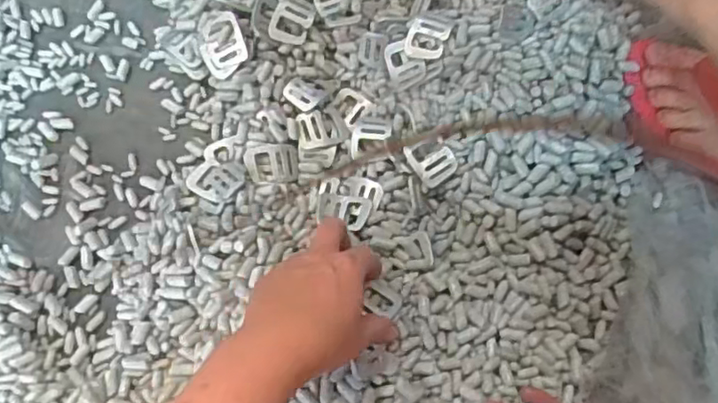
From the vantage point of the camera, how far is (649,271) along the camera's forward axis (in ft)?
1.488

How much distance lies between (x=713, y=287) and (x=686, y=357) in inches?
2.65

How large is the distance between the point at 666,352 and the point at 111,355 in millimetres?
423

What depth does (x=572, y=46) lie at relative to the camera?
1.620 ft

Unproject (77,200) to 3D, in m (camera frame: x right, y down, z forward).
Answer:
(-0.243, -0.001, 0.532)

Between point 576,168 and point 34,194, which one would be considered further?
point 34,194

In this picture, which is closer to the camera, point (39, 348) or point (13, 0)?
point (39, 348)

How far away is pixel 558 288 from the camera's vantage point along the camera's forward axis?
47.3 cm

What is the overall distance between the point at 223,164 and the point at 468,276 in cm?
22.4

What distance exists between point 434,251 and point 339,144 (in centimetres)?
12.8

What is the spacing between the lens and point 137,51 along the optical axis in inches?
22.39

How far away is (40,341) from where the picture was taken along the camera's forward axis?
1.620ft

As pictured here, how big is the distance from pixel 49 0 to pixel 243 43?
0.204 m

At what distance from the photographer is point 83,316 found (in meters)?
0.504

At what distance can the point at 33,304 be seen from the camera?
0.498 metres

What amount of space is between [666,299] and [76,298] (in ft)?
1.512

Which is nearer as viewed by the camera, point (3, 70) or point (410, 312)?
point (410, 312)

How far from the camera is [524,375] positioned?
45.7 cm

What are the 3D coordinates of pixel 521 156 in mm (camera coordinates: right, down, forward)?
(128, -35, 483)

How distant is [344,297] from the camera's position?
0.374 m

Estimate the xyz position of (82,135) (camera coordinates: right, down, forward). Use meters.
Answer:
(-0.248, -0.059, 0.551)
